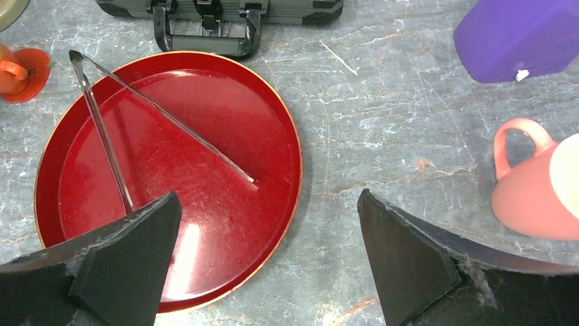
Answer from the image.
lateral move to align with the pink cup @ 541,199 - 21.9 centimetres right
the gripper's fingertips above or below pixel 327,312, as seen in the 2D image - above
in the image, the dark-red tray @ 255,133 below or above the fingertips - above
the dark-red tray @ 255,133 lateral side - left
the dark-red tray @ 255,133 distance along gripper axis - 18.4 centimetres
